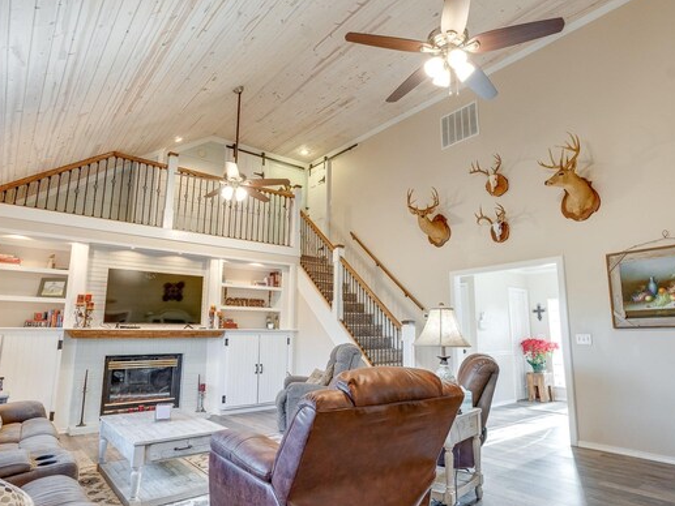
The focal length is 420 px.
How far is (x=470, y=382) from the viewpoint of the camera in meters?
3.49

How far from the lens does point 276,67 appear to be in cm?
609

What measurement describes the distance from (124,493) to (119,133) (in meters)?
4.39

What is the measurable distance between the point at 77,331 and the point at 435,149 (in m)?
5.73

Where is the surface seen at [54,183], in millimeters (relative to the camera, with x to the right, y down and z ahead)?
(-4437, -1094, 6837)

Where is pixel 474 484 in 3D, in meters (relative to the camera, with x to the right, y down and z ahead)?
(1.05, 1.77, 3.12)

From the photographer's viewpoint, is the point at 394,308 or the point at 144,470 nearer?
the point at 144,470

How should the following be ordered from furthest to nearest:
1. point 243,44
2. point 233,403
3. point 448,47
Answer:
point 233,403
point 243,44
point 448,47

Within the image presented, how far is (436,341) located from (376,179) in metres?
4.86

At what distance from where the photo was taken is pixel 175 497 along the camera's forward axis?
3.23 m

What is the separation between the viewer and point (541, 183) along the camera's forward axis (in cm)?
523

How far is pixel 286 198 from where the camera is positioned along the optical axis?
826 cm

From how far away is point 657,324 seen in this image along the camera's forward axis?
4088mm

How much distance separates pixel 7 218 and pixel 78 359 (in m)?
1.98

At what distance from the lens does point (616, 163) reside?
14.9 ft

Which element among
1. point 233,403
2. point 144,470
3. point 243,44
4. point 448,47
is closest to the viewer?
point 448,47

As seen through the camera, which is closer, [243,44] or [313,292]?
[243,44]

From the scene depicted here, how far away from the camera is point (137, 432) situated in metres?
3.45

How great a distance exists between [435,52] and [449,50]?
11 centimetres

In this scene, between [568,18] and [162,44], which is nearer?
[162,44]

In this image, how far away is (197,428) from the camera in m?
3.57

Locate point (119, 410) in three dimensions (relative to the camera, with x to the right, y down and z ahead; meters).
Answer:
(-3.01, 2.19, 5.93)

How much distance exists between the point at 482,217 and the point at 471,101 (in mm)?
1846
